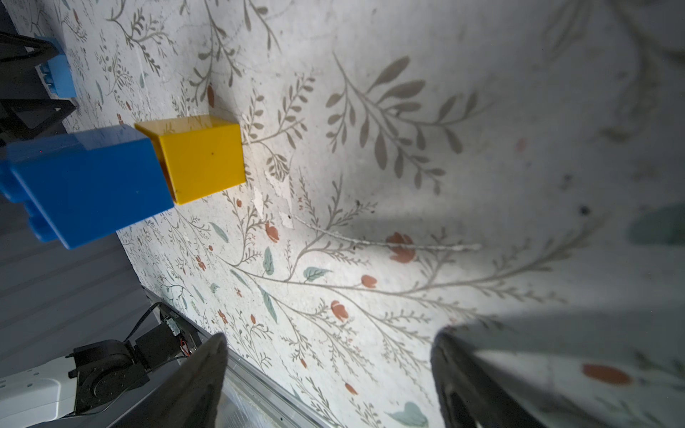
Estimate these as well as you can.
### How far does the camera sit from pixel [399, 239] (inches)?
3.6 in

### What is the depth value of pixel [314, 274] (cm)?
13.2 cm

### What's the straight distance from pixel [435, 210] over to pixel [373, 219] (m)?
0.024 m

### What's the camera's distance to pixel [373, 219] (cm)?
9.5 cm

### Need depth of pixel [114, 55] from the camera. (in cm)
20.7 cm

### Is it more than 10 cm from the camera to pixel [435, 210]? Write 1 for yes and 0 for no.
0

